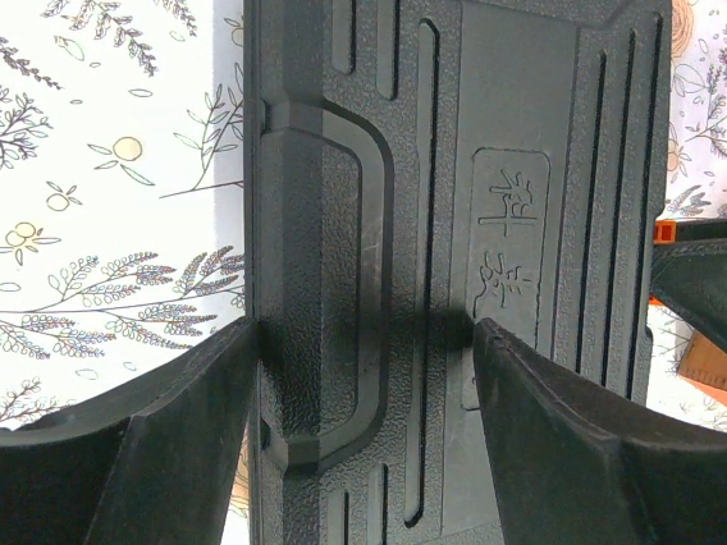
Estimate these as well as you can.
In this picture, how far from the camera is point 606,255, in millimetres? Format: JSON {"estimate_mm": 163}
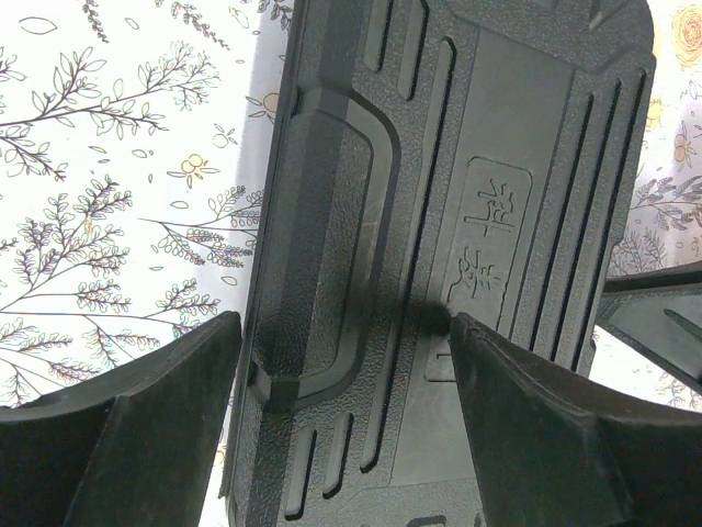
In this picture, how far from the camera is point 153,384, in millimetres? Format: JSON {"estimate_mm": 85}
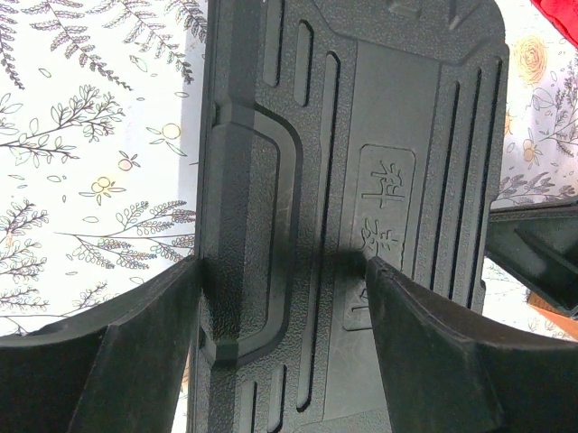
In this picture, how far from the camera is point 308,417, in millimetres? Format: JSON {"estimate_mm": 142}
